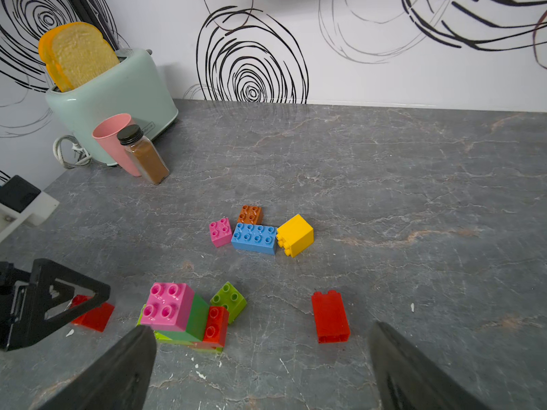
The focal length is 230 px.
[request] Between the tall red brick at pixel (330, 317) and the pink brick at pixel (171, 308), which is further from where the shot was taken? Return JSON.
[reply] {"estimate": "tall red brick"}
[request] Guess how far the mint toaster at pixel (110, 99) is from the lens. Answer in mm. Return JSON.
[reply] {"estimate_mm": 445}
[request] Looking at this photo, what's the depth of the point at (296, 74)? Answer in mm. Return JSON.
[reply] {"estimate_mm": 528}
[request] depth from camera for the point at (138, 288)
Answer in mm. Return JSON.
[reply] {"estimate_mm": 326}
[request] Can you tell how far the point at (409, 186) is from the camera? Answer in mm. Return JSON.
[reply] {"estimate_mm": 363}
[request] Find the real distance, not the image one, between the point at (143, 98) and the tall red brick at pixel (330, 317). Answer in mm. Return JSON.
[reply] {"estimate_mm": 549}
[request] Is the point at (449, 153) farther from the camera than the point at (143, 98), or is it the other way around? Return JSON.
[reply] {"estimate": "point at (143, 98)"}
